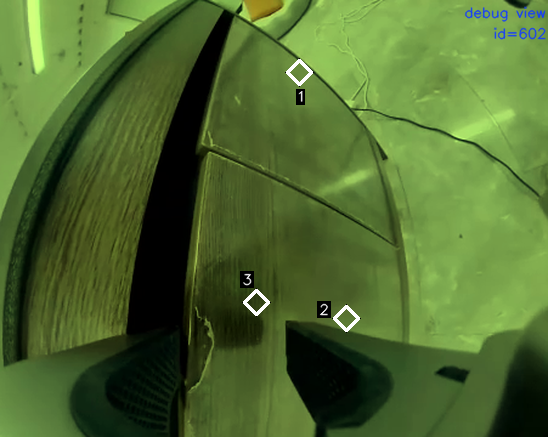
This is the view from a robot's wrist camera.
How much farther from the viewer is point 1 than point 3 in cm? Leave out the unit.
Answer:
20.9
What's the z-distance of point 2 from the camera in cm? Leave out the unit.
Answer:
18.1
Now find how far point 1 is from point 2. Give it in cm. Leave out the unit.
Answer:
41.7
